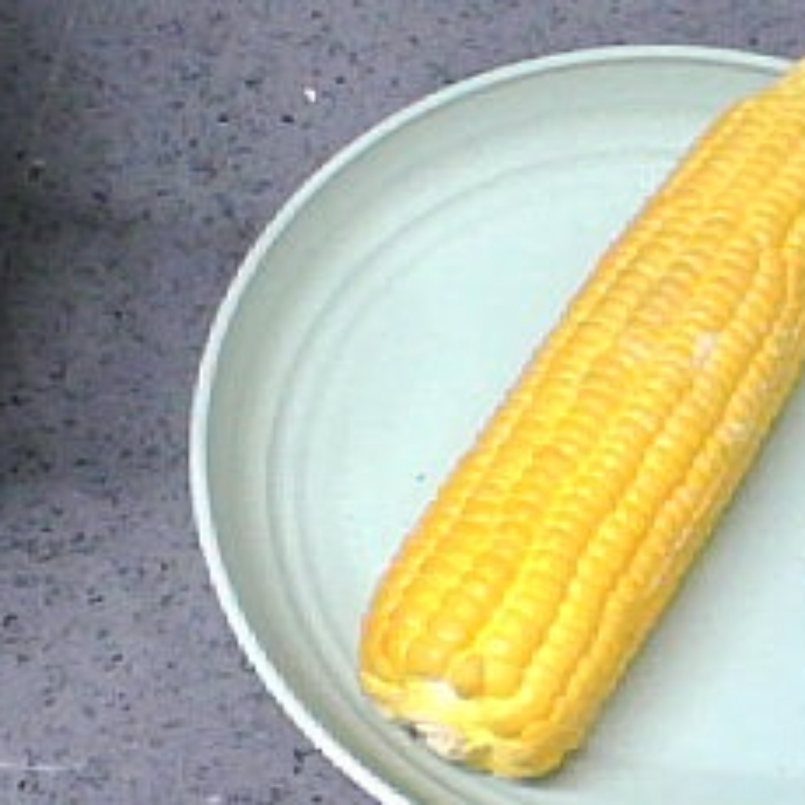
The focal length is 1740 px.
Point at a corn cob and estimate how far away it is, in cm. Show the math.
Position in the image: (516, 607)
Opposite edges: (556, 330), (755, 453)
Apparent size = √((755 − 556)² + (453 − 330)²) = 234 px
Physical size ≈ 4.5 cm
Distance = focal length × physical size / apparent size = 1740 × 4.5 / 234 = 33.5 cm
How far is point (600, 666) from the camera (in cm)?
31.3
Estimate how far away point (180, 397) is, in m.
0.386
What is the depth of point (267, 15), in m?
0.433
